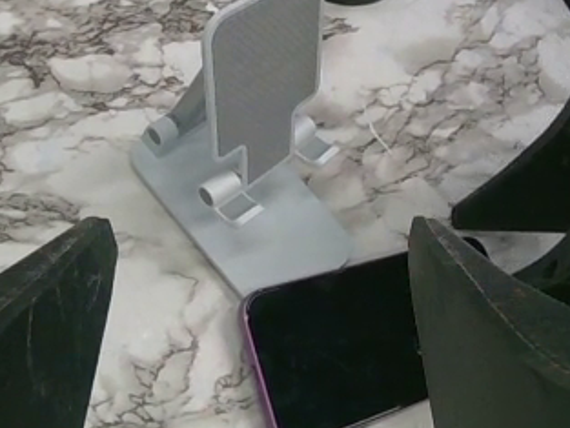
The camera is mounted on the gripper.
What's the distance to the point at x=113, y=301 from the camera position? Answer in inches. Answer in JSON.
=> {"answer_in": 12.6}
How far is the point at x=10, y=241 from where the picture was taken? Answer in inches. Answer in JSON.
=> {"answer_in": 12.3}
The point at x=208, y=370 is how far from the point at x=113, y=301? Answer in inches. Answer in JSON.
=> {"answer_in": 2.0}
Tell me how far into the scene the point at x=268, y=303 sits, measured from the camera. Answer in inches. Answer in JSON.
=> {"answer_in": 13.0}
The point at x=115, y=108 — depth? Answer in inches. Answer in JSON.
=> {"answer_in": 13.9}
